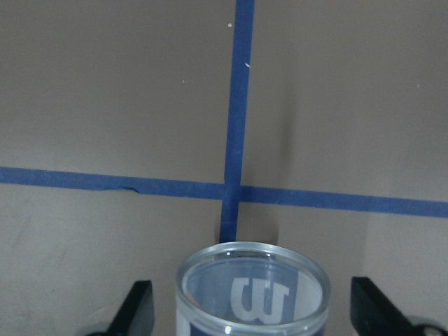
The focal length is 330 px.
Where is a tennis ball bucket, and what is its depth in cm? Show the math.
Pixel: (240, 288)
Edges: (176, 288), (330, 288)
Apparent span = 330 - 176 = 154 px
Actual span ~ 9.5 cm
Depth = focal length * actual span / apparent span = 330 * 9.5 / 154 = 20.4 cm
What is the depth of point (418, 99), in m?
0.180
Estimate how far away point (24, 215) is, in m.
0.195
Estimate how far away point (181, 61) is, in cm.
17.7
